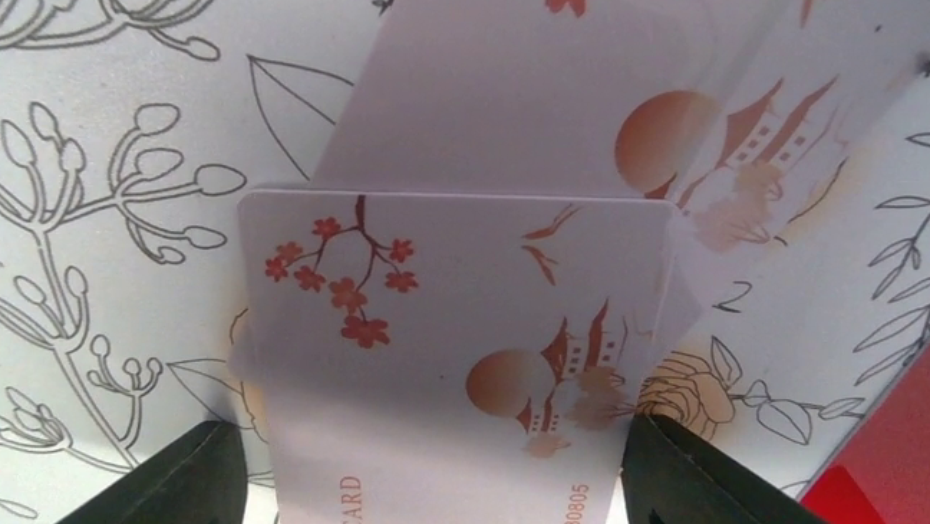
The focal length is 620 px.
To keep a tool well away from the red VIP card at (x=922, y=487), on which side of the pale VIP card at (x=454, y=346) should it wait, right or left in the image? left
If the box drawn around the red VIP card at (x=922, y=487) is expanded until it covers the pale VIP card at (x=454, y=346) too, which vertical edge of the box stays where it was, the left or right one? right
